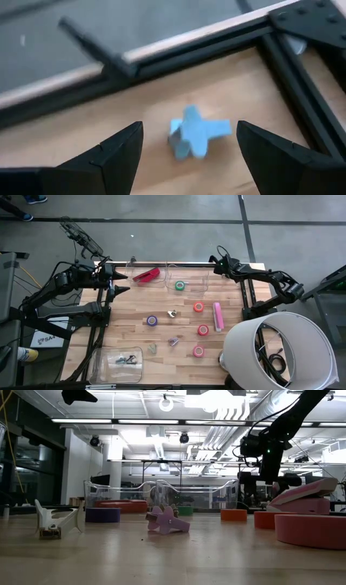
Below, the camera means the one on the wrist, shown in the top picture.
For the TCP to reach the blue staple remover at (x=195, y=134), what translation is needed in the TCP frame? A rough figure will do. Say it as you would aloud.
zero centimetres right, one centimetre down, one centimetre forward
